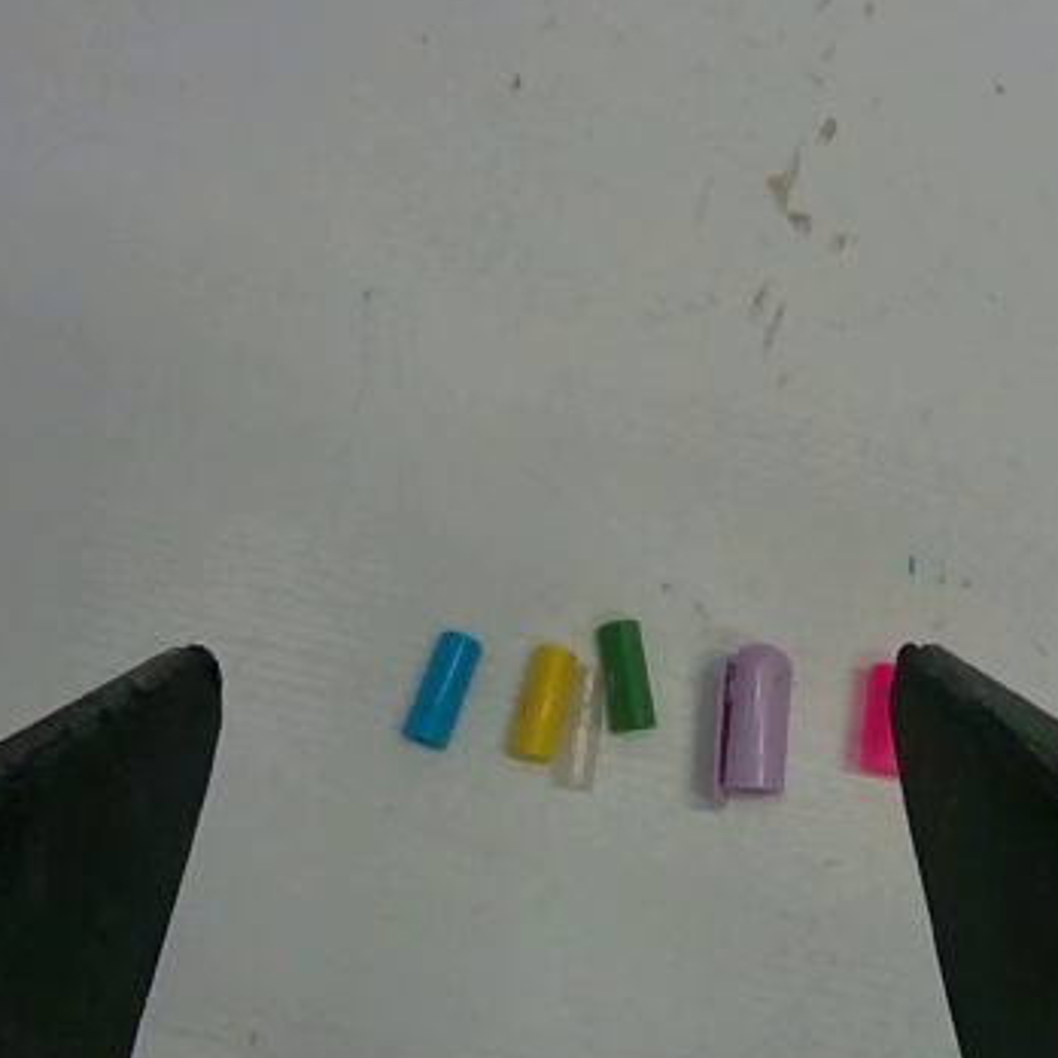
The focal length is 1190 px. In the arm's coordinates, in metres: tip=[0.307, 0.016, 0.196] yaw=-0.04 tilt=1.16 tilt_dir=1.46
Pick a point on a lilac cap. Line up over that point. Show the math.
Lilac cap: at (755, 688)
Spot straight below the gripper: (485, 765)
Offset right in the picture: about 0.070 m
Offset up in the picture: about 0.021 m
Picture right, in the arm's axes = (cos(yaw), sin(yaw)) = (cos(-0.04), sin(-0.04)) = (0.999, -0.040)
Picture up, in the arm's axes = (-sin(yaw), cos(yaw)) = (0.040, 0.999)
Move = offset right * picture right + offset up * picture up = 0.070 * (0.999, -0.040) + 0.021 * (0.040, 0.999) = (0.071, 0.018) m
Goal = tip + move = (0.307, 0.016) + (0.071, 0.018) = (0.378, 0.034) m
Length of the move = sqrt(0.071^2 + 0.018^2) = 0.073 m
Lined up before the move (within 0.02 m)? 0.073 >= 0.02, so no
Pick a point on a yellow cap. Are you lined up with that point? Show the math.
Yellow cap: at (551, 667)
Spot straight below the gripper: (485, 765)
Offset right in the picture: about 0.016 m
Offset up in the picture: about 0.027 m
Picture right, in the arm's axes = (cos(yaw), sin(yaw)) = (cos(-0.04), sin(-0.04)) = (0.999, -0.040)
Picture up, in the arm's axes = (-sin(yaw), cos(yaw)) = (0.040, 0.999)
Move = offset right * picture right + offset up * picture up = 0.016 * (0.999, -0.040) + 0.027 * (0.040, 0.999) = (0.017, 0.026) m
Goal = tip + move = (0.307, 0.016) + (0.017, 0.026) = (0.324, 0.042) m
Length of the move = sqrt(0.017^2 + 0.026^2) = 0.031 m
Lined up (within 0.02 m)? 0.031 >= 0.02, so no
